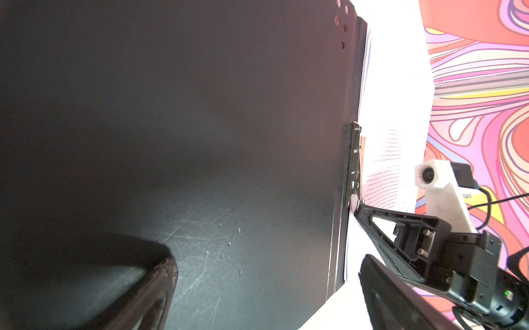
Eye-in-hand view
How far should you strafe to line up with the clip located at (354, 163)?
Answer: Right: 4.5 inches.
What is the depth value of the clip located at (354, 163)?
Answer: Approximately 9.3 inches.
